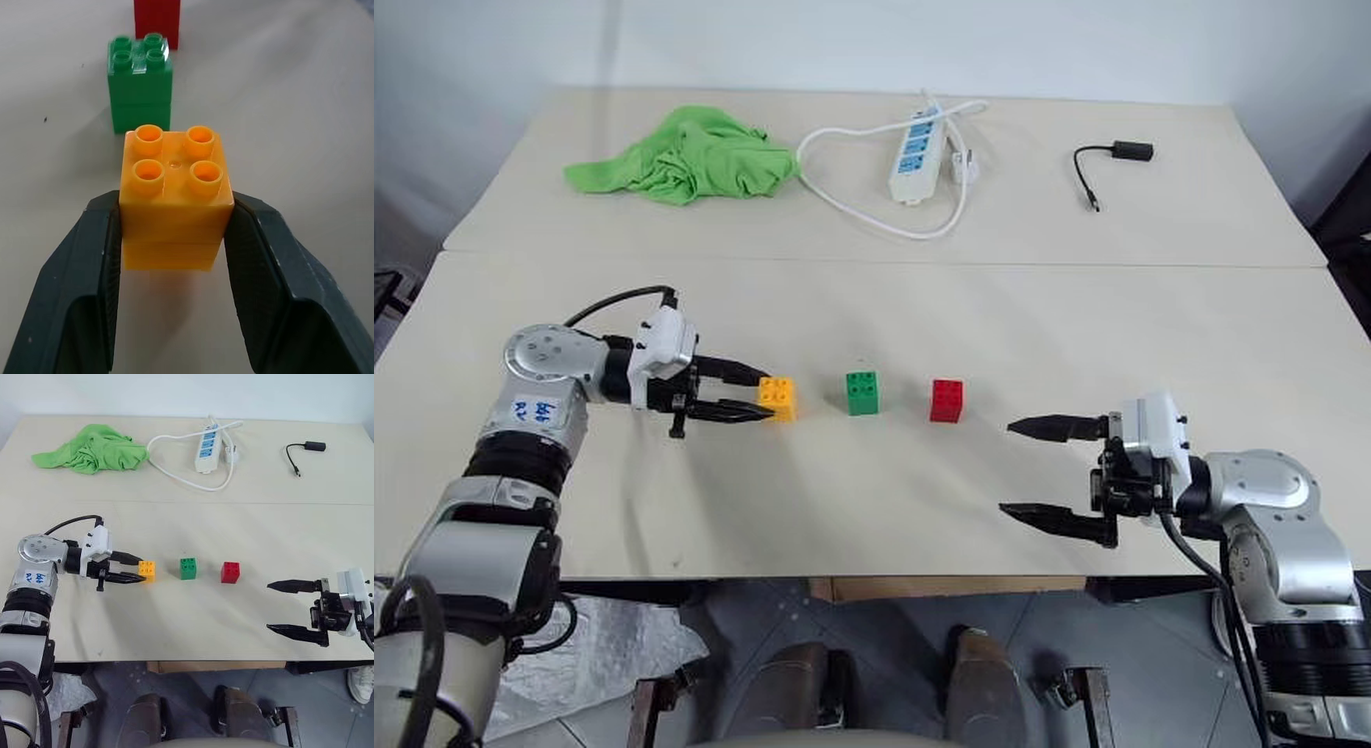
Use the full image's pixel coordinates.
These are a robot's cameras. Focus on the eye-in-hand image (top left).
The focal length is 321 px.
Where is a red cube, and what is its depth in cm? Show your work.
Pixel: (158, 14)
Endpoints: (134, 18), (179, 18)
Size in pixels = 179 - 134 = 45 px
Real size: about 3.0 cm
Distance = focal length * real size / size in pixels = 321 * 3.0 / 45 = 21.4 cm
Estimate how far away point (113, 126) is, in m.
0.18
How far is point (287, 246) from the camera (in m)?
0.07
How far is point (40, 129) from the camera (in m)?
0.18
